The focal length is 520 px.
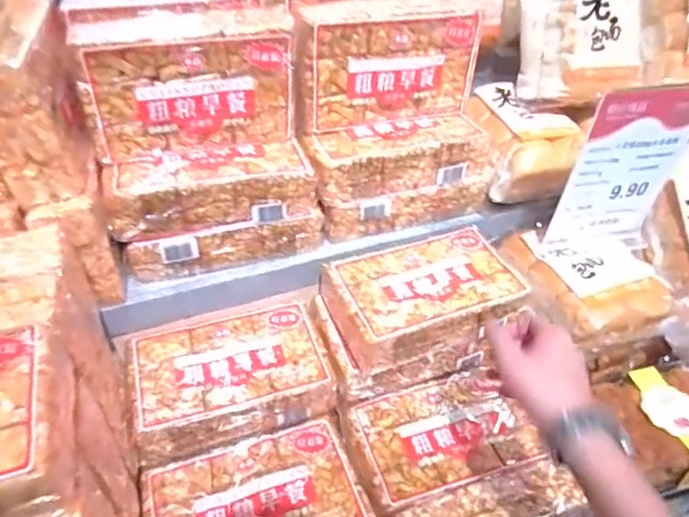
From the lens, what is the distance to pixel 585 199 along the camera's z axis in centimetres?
64.0

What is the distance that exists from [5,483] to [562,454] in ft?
1.26

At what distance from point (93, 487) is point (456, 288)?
0.44 meters

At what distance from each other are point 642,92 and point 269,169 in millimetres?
409

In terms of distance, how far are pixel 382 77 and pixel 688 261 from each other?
0.45 m

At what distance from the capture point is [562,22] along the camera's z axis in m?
0.70

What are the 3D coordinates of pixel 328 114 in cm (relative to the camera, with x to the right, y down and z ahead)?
(-2.0, -18.0, 64.9)

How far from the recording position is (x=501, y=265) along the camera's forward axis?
2.240ft

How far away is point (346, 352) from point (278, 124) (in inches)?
11.46

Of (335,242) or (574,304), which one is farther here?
(335,242)

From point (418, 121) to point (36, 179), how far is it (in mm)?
457

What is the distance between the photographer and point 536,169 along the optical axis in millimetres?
705

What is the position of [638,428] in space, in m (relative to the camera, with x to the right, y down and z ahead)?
(0.340, 0.196, 0.612)

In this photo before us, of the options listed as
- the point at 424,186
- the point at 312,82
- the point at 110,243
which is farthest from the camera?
the point at 424,186

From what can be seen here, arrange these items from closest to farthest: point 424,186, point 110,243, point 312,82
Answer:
1. point 110,243
2. point 312,82
3. point 424,186

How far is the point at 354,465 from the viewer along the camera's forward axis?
620 mm

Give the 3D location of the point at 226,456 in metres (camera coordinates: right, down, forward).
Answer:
(-0.136, 0.229, 0.600)

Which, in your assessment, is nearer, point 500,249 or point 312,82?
point 312,82

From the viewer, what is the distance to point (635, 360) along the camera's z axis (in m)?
0.79

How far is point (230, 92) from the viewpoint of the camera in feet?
1.94

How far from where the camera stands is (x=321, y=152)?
25.26 inches

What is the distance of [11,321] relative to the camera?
411 millimetres
